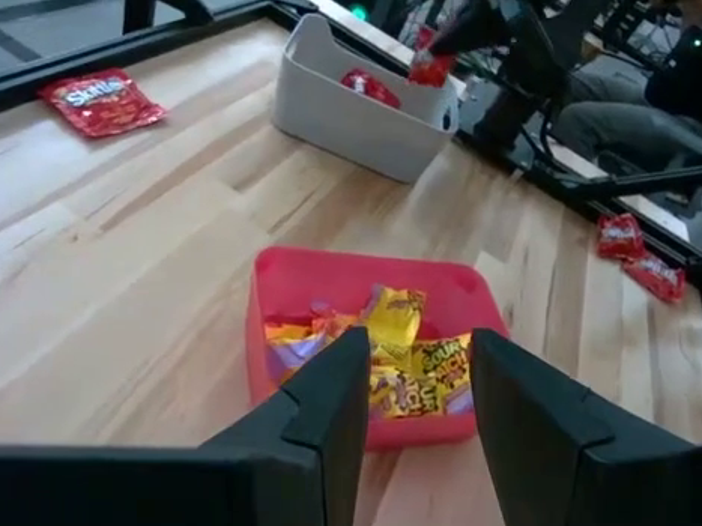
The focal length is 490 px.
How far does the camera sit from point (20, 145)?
39.4 cm

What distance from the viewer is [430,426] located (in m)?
0.300

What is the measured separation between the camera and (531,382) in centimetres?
7.6

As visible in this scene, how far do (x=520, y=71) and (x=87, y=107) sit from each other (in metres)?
0.482

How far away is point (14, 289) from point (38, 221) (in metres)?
0.060

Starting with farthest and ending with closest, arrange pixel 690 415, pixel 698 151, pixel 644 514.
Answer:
pixel 698 151, pixel 690 415, pixel 644 514

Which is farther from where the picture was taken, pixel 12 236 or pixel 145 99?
pixel 145 99

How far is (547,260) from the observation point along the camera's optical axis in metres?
0.560

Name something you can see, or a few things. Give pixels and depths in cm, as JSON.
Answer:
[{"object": "red bin", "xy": [274, 287], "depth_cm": 34.8}]

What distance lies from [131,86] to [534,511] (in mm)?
514

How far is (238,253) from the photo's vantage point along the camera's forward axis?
402 millimetres

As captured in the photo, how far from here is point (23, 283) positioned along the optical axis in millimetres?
323

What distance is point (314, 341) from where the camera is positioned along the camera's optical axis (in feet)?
1.008

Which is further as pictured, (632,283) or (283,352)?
(632,283)

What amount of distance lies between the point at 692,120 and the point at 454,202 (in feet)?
5.266

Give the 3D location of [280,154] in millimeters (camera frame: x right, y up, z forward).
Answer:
(-72, 111, 506)

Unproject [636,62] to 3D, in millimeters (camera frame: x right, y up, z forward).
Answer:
(977, 687, 1604)

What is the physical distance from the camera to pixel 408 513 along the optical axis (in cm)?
31.2
